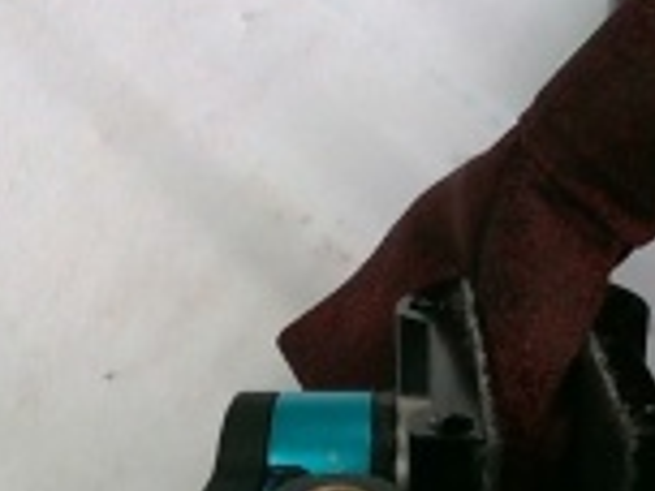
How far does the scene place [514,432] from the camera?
8.5cm

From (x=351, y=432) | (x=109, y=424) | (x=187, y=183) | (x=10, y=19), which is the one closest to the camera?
(x=351, y=432)

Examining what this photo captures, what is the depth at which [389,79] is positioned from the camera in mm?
178

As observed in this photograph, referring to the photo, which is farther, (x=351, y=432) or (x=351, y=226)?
(x=351, y=226)

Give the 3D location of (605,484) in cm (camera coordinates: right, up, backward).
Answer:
(2.5, -2.1, -7.9)

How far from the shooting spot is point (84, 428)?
0.151 meters

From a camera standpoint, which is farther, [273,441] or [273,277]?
[273,277]

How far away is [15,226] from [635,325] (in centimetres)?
11.8

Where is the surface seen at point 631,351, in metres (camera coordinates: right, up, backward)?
(0.030, -0.010, -0.088)

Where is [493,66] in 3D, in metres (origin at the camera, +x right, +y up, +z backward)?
(0.031, 0.033, -0.176)

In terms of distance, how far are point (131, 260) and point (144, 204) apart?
0.011 m

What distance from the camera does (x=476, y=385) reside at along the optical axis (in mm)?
84

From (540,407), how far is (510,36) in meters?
0.108

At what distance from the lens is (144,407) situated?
0.498 ft

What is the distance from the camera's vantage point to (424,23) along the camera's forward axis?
18.3 centimetres

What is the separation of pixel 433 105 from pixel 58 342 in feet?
0.255

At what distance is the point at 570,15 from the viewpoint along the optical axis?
18.0 centimetres

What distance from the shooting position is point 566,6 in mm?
181

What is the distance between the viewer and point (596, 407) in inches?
3.29

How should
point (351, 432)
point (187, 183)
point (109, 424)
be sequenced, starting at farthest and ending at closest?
point (187, 183), point (109, 424), point (351, 432)
